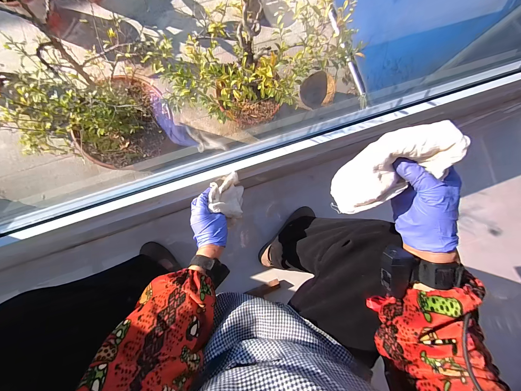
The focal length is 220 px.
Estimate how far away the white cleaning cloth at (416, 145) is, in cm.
28.3
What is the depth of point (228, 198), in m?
0.478
